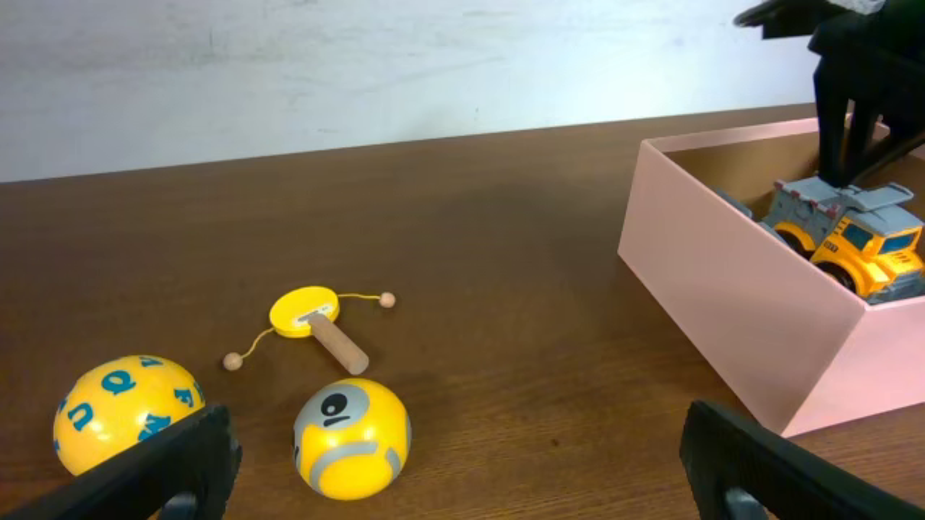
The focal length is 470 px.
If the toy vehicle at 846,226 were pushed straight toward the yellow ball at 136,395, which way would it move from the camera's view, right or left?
left
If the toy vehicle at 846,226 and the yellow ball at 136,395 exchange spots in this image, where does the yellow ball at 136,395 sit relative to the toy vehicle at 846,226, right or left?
right
